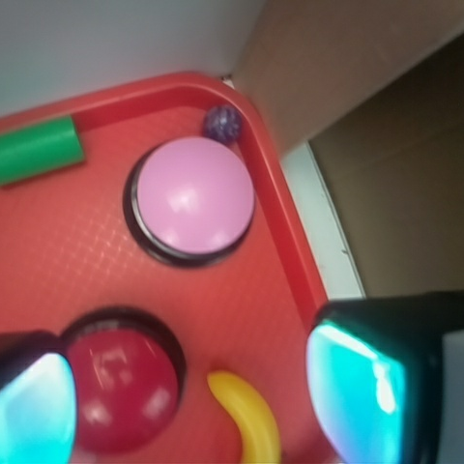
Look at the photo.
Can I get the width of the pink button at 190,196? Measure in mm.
Roughly 72 millimetres.

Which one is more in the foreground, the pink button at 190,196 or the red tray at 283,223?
The pink button.

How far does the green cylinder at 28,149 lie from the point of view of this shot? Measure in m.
Roughly 0.184 metres.

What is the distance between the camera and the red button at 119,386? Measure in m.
Roughly 0.162 metres.

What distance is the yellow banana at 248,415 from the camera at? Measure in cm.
Roughly 18.8 centimetres.

